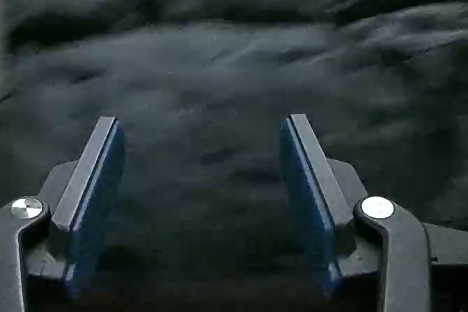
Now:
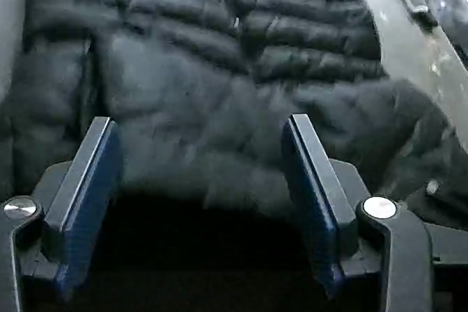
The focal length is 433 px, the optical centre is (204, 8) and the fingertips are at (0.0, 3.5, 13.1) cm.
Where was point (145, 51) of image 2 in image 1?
[153, 33]
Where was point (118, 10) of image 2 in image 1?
out of view
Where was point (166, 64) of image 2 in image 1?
[179, 45]
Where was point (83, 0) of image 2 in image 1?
out of view
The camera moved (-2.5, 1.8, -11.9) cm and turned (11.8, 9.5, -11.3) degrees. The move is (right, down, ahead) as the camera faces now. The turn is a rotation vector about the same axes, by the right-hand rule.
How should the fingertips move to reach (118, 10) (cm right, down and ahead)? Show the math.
In image 1: out of view, so can't triangulate
Estimated depth ≈ 38.6 cm
Right of the camera = (x - centre x) · depth / focal length = (118 - 204) · 38.6 / 433 = -7.7 cm
Down from the camera = (y - centre y) · depth / focal length = (10 - 8) · 38.6 / 433 = 0.2 cm
From the fingertips = (right, down, depth) - fingertips = (-7.7, 0.2, 38.6) - (0.0, 3.5, 13.1) = (-7.7, -3.3, 25.5) cm
Between the fingers? no
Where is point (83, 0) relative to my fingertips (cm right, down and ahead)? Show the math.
In image 1: out of view, so can't triangulate
Estimated depth ≈ 37.1 cm
Right of the camera ≈ -10.6 cm
Down from the camera ≈ -0.7 cm
From the fingertips = (right, down, depth) - fingertips = (-10.6, -0.7, 37.1) - (0.0, 3.5, 13.1) = (-10.6, -4.2, 24.0) cm
Between the fingers? no
